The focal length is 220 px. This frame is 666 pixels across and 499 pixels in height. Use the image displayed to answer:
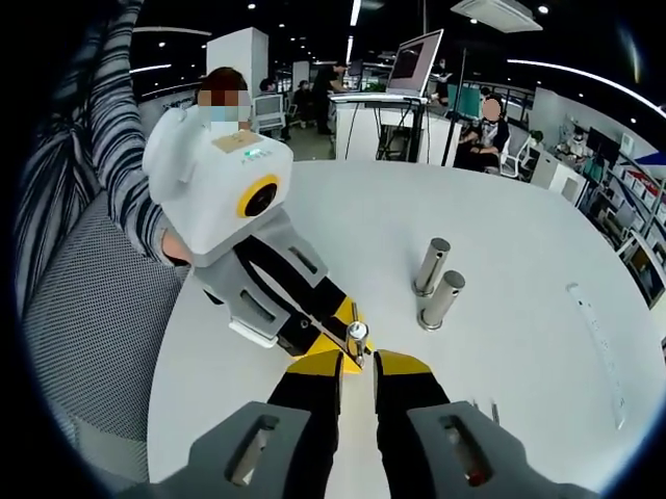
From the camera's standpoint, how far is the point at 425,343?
187 mm

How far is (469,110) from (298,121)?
363.8cm

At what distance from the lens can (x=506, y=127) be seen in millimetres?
1517

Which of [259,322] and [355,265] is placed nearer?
[259,322]

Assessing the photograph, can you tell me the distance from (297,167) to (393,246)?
333mm

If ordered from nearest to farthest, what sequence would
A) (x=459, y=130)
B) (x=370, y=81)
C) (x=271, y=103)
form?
(x=459, y=130) < (x=271, y=103) < (x=370, y=81)

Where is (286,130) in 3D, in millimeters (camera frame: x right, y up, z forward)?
(-1040, 2154, 3301)

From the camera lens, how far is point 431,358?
0.578 ft

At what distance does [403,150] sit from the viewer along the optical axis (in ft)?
7.83

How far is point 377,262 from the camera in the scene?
0.27 metres

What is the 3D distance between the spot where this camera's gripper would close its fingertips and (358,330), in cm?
1.6

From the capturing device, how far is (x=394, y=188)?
0.42 metres

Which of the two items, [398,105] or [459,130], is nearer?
[398,105]

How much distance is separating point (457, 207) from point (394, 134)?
7.800 ft

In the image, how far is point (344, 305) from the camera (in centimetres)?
16.1

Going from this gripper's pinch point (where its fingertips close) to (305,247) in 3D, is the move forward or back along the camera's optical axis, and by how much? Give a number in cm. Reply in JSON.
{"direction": "forward", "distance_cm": 4.0}

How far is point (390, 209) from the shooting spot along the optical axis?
0.36 m

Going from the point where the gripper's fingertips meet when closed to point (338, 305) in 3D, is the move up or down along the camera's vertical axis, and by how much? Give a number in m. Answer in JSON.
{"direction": "up", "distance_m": 0.024}

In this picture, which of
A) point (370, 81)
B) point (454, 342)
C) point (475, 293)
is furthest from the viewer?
point (370, 81)

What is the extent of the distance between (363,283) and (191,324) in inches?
7.82

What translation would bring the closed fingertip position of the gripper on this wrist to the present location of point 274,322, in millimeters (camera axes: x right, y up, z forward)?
(-49, 19, 2)

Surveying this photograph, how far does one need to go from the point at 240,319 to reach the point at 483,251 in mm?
322

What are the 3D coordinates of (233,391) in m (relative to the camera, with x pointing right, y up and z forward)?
(-0.097, -0.119, 0.144)

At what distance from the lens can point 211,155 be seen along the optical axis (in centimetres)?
7.9

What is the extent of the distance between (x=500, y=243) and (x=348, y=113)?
187.5 cm

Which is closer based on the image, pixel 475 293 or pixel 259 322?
pixel 259 322

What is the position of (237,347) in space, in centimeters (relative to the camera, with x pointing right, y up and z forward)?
(-10.3, -8.8, 17.6)
